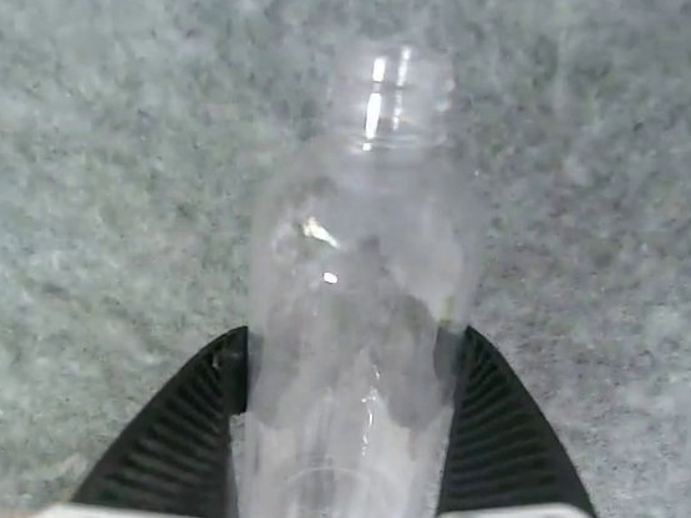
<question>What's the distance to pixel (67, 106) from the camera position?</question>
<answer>5.1 in.</answer>
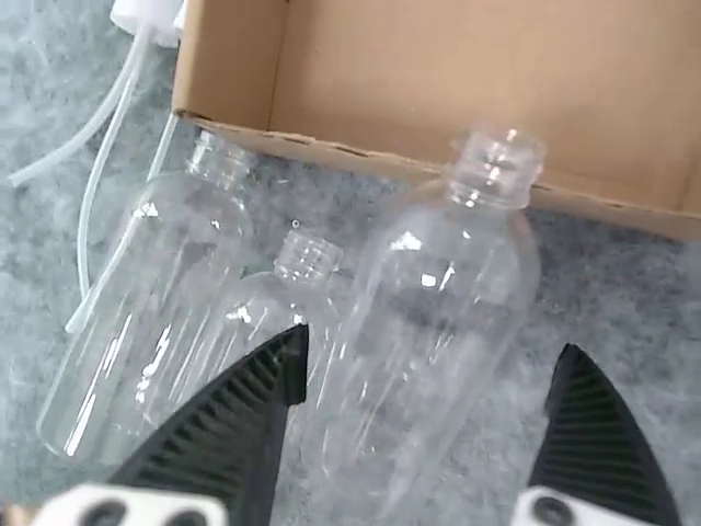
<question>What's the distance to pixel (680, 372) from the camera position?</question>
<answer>6.1 in.</answer>
